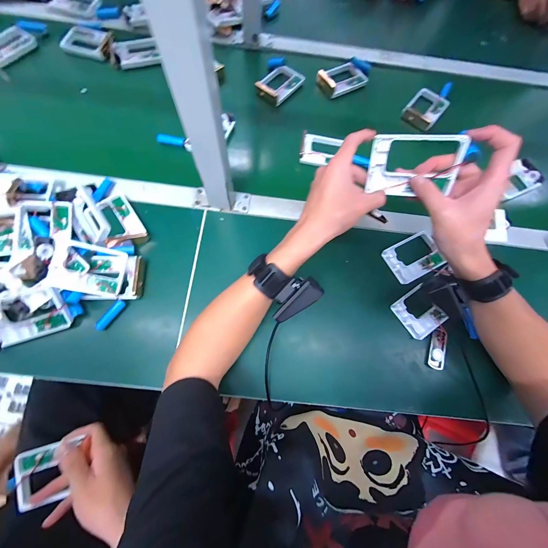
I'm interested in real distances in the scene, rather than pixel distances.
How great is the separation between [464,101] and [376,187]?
740 millimetres

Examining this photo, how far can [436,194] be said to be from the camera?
27.8cm

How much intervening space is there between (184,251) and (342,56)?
0.62m

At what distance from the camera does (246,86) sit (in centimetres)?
63.1

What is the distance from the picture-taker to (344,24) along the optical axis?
72.5cm

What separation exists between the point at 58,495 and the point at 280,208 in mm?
529

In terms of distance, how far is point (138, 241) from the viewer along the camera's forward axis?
40.9 centimetres

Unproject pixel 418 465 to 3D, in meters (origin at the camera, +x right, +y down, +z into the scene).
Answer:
(0.172, 0.228, 0.288)

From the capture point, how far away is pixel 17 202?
367 millimetres

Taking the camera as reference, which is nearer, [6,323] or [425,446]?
[425,446]

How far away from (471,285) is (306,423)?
0.28m

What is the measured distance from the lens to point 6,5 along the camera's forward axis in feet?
1.89

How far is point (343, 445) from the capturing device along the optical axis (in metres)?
0.33

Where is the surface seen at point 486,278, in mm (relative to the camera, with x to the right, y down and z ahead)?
(252, 5, 288)

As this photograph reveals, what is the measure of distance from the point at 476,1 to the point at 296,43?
24.00 inches

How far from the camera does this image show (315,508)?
232mm

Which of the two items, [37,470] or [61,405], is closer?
[37,470]

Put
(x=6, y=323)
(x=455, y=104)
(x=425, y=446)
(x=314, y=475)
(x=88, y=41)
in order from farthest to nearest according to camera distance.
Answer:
1. (x=455, y=104)
2. (x=88, y=41)
3. (x=6, y=323)
4. (x=425, y=446)
5. (x=314, y=475)

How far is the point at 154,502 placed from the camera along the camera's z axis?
17.8 centimetres

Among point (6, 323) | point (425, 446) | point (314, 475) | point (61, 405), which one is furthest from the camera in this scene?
point (61, 405)

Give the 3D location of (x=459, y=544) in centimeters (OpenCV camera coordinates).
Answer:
(4.8, 7.1, 6.3)

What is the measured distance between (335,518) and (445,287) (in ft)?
0.91

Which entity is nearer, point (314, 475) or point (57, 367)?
point (314, 475)
